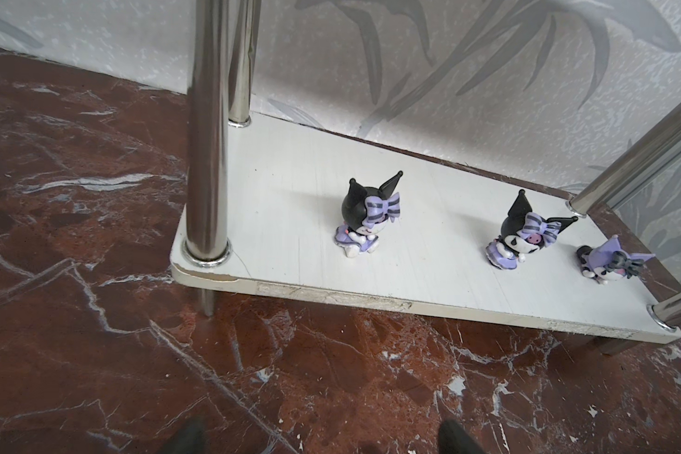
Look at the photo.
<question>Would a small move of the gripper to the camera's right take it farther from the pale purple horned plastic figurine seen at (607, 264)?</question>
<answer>No</answer>
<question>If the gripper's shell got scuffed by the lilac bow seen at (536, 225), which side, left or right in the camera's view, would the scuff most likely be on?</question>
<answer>Right</answer>
